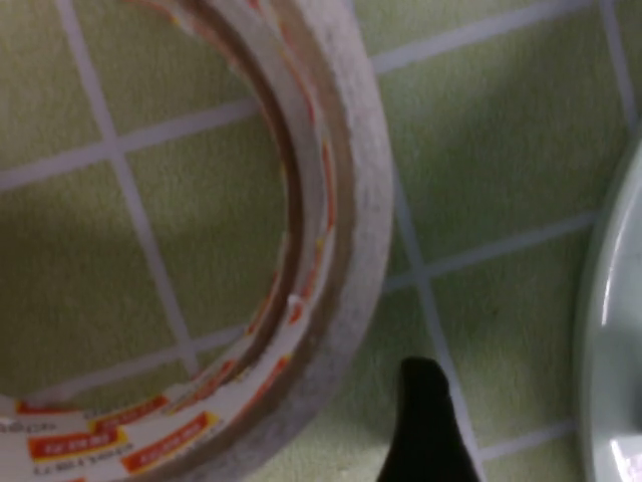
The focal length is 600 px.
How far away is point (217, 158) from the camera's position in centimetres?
12.1

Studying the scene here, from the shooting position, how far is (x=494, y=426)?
0.134m

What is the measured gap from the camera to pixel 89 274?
122 mm

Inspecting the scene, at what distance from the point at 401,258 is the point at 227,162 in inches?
1.64

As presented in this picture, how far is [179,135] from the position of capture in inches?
4.75

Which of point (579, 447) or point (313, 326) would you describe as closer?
point (313, 326)

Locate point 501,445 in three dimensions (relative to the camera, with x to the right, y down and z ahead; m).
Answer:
(0.040, 0.043, 0.134)

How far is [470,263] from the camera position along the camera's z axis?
13.0 cm

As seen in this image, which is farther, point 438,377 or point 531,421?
point 531,421

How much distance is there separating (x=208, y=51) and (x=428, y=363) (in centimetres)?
7.3

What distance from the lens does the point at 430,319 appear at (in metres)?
0.130

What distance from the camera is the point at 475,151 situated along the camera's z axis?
5.04 inches

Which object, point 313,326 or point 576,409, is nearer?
point 313,326

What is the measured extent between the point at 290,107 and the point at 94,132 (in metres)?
0.041

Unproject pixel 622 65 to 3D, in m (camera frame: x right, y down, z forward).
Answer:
(0.064, -0.039, 0.128)

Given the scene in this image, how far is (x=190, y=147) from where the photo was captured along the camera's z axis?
4.77 inches

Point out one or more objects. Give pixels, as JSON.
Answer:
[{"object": "tape roll", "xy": [331, 252]}]

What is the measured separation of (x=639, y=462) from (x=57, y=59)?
0.147 meters
